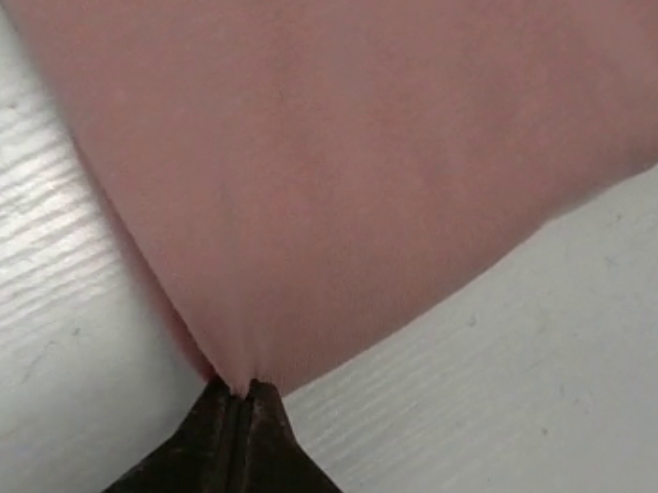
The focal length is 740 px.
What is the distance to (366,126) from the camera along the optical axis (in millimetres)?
172

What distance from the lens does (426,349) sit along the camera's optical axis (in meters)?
0.18

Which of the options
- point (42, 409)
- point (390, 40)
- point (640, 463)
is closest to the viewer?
point (42, 409)

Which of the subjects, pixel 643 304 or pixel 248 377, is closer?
pixel 248 377

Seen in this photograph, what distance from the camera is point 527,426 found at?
0.19m

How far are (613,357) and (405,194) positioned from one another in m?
0.07

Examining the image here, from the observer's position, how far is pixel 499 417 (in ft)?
0.61

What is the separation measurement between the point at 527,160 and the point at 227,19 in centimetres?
7.7

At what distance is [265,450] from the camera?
0.329ft

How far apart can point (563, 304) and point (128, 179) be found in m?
0.11

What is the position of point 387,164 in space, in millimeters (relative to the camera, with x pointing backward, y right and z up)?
(-173, 13, 19)

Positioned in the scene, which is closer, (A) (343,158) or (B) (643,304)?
(A) (343,158)

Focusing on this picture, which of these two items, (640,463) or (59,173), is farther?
(640,463)

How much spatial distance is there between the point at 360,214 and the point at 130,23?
2.57 inches

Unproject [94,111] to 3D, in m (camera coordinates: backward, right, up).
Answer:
(-0.158, -0.051, 0.029)

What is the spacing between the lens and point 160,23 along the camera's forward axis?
6.39 inches

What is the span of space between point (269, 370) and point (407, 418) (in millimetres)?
38

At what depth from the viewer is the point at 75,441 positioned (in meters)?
0.15

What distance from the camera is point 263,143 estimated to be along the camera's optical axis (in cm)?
16.6

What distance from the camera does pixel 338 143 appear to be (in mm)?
170

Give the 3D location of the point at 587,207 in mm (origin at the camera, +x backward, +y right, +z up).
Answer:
(-197, 67, 10)

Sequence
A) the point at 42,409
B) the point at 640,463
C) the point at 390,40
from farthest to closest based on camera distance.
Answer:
1. the point at 640,463
2. the point at 390,40
3. the point at 42,409
